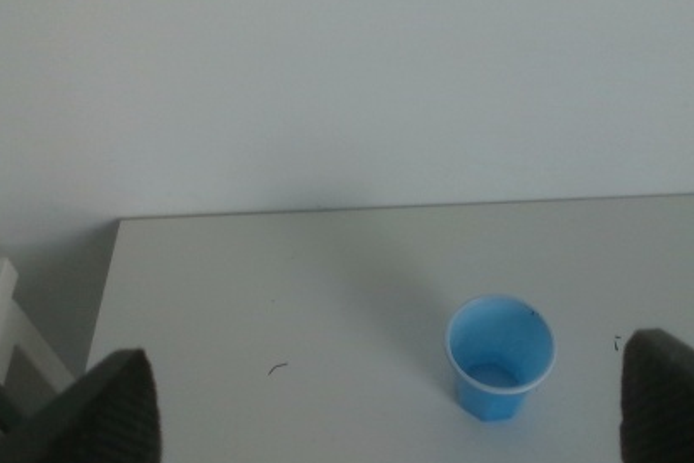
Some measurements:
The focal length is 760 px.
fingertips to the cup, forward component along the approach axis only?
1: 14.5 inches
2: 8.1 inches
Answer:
1
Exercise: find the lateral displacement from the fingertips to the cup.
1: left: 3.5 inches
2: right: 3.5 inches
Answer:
2
